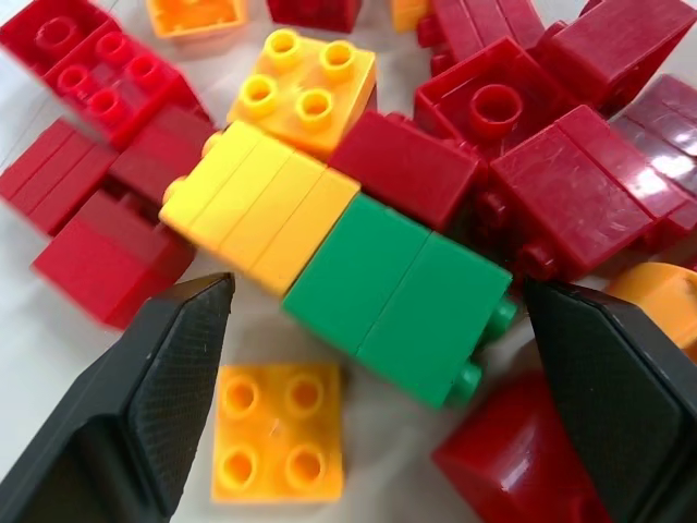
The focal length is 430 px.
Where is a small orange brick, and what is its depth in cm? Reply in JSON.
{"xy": [278, 447], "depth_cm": 9.5}
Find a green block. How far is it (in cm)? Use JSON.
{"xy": [398, 295], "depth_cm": 8.9}
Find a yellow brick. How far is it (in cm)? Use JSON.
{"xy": [263, 218], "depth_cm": 9.9}
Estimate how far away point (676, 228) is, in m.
0.088
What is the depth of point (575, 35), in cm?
10.0
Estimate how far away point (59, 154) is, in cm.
12.7
